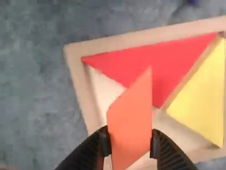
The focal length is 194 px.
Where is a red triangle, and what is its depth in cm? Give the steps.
Location: (170, 64)
Opposite edges: (149, 44), (160, 107)
Span in pixels = √((160 − 149)² + (107 − 44)²) = 64 px
Actual span ≈ 4.9 cm
Depth = focal length × actual span / span in pixels = 194 × 4.9 / 64 = 14.9 cm
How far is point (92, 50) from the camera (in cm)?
13.0
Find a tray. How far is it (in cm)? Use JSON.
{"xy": [75, 68], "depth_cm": 13.2}
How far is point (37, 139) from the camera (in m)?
0.159
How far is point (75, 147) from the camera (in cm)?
16.7
